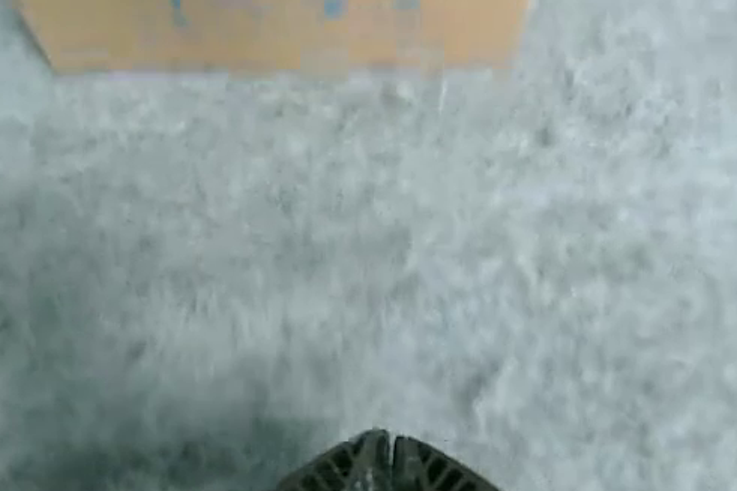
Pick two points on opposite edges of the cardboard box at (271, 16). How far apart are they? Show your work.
Actual span ~ 15.0 cm
Endpoints: (23, 16), (524, 16)
Apparent span = 524 - 23 = 501 px
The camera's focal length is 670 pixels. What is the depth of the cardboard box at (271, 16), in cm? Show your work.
Distance from the camera = focal length * actual span / apparent span = 670 * 15.0 / 501 = 20.1 cm
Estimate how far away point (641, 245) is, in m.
0.201
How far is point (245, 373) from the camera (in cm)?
17.5
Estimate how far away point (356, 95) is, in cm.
22.0
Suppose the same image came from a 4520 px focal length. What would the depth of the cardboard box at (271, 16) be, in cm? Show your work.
Distance from the camera = focal length * actual span / apparent span = 4520 * 15.0 / 501 = 135.3 cm
